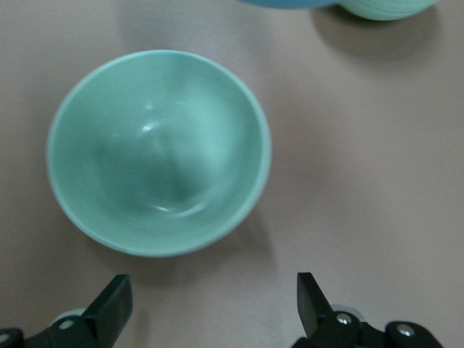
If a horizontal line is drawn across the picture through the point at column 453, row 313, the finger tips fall above it.
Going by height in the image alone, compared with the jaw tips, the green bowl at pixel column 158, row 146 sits higher.
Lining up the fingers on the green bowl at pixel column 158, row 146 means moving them 0.047 metres left and 0.075 metres up.
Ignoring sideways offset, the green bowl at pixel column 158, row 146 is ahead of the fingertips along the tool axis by 0.065 metres.
